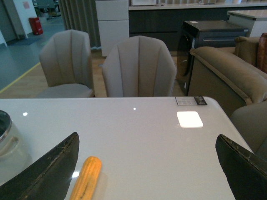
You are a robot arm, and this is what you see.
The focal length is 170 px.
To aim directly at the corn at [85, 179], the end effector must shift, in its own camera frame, down.
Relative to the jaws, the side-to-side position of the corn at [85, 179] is 12.5cm to the left.
